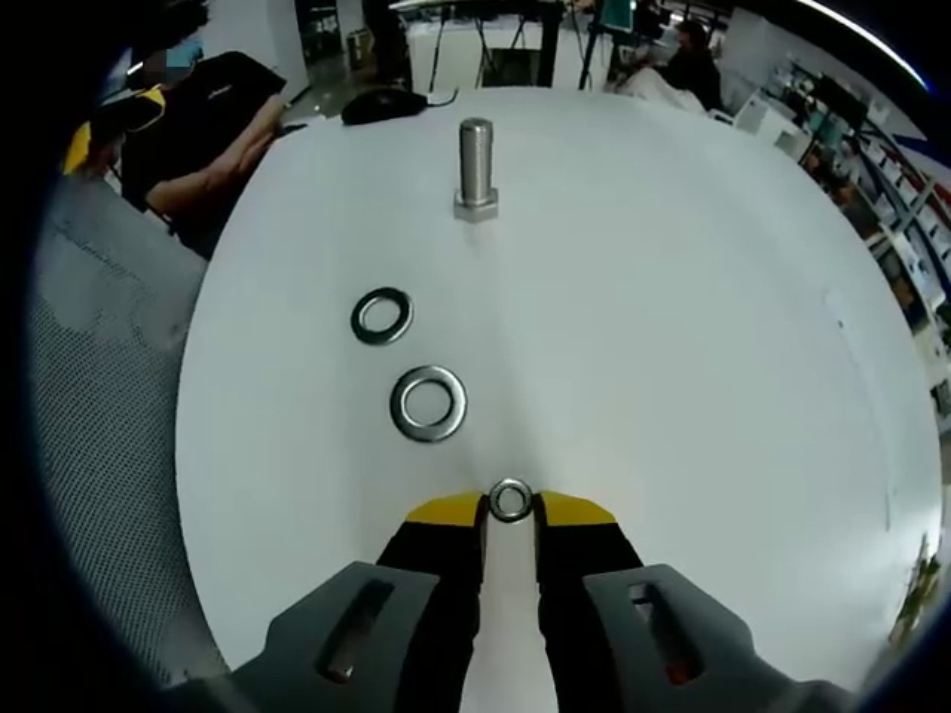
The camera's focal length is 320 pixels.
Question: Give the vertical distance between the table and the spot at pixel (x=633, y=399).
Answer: ~0.000 m.

